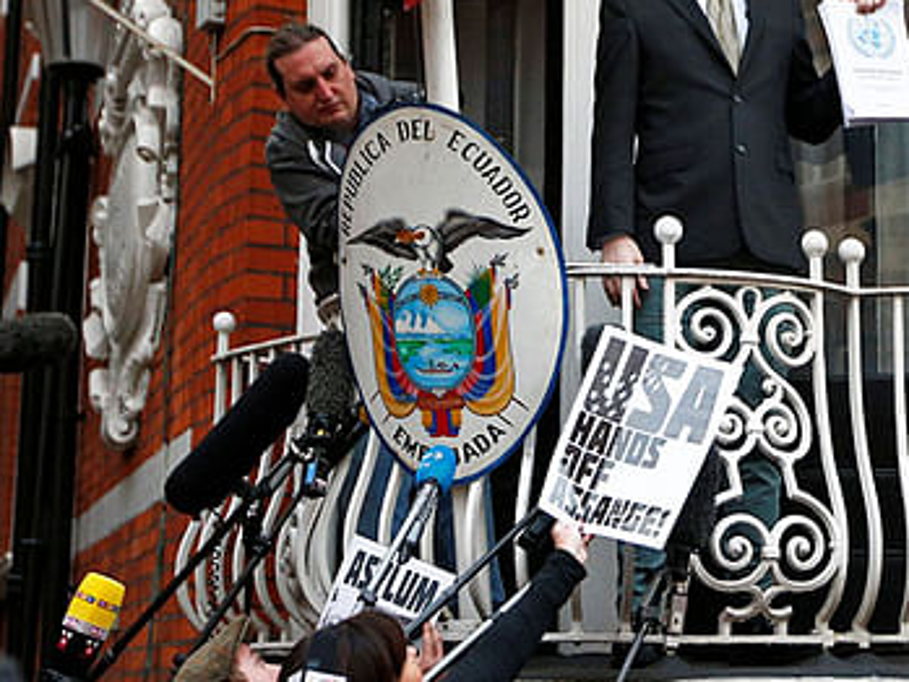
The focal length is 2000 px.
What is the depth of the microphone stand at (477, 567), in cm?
441.4
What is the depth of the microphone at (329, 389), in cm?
560.5
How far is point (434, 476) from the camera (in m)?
5.289
